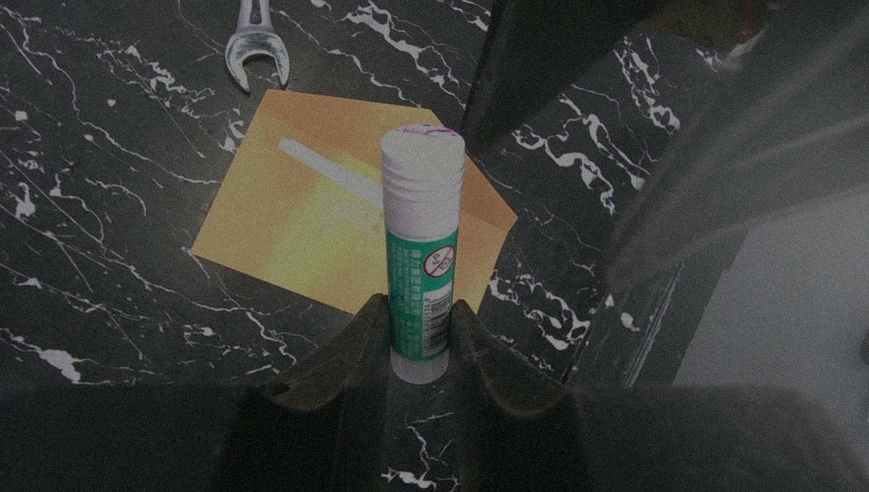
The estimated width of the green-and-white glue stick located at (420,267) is 0.018 meters.
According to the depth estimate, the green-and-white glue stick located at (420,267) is 0.113 meters from the camera.
